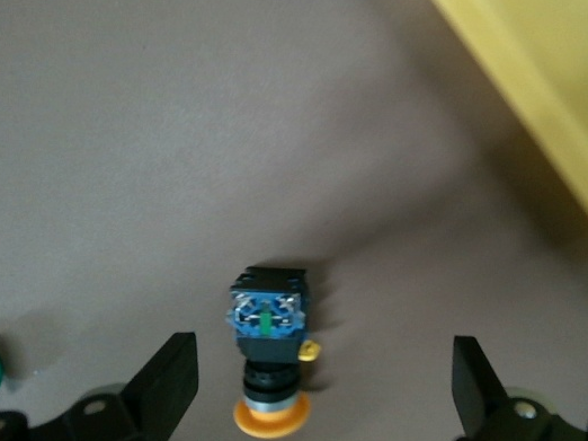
> Is the yellow tray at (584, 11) positioned less than 400 mm from the arm's fingertips?
yes
